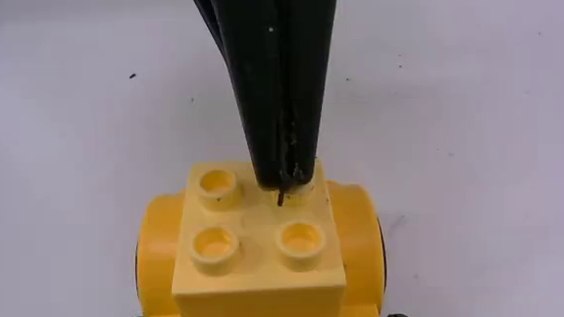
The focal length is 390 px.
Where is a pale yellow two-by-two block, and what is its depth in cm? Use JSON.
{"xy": [258, 300], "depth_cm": 7.6}
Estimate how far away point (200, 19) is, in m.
0.22
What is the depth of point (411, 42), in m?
0.20
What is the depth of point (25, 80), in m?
0.19
